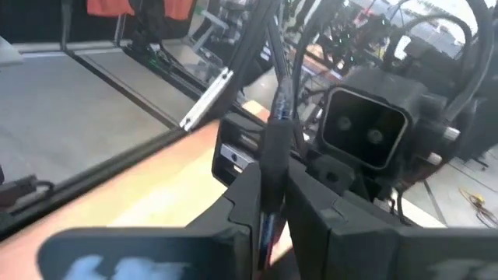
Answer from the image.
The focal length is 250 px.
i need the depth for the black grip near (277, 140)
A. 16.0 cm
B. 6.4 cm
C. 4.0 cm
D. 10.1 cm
D

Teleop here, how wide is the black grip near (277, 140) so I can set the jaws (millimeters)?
11 mm

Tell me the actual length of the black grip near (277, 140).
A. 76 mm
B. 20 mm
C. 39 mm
C

